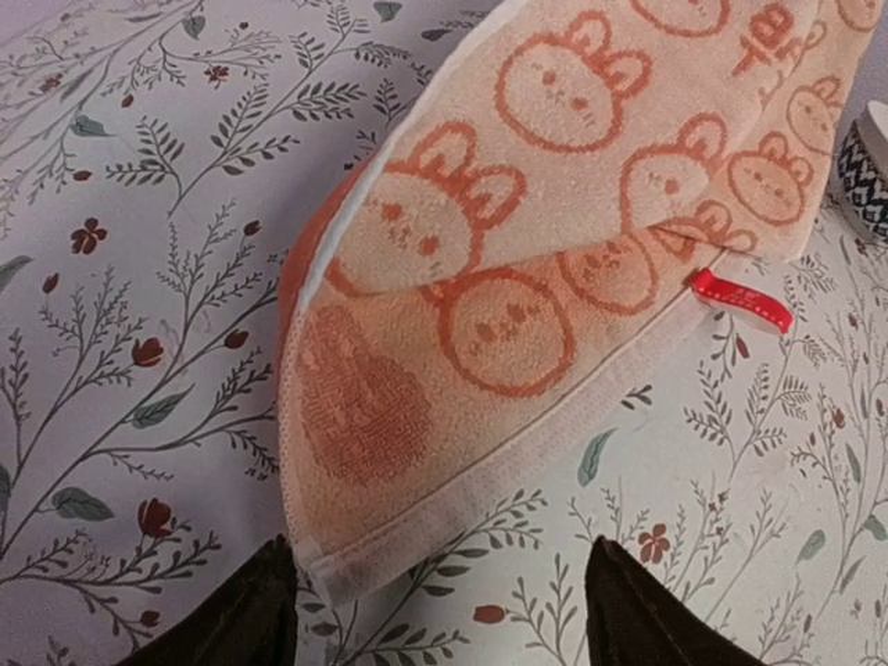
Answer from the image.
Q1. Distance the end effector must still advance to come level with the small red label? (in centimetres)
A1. 12 centimetres or so.

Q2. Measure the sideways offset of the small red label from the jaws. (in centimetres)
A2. Looks like 12 centimetres to the right.

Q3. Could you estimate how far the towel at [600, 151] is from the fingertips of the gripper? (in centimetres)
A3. I estimate 13 centimetres.

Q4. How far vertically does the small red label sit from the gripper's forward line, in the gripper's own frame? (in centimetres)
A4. Looks like 2 centimetres up.

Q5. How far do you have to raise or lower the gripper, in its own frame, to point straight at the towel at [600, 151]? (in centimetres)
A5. It's 8 centimetres up in the gripper's frame.

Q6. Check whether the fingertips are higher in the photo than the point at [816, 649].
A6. Yes.

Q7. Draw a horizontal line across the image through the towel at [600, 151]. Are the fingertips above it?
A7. No.

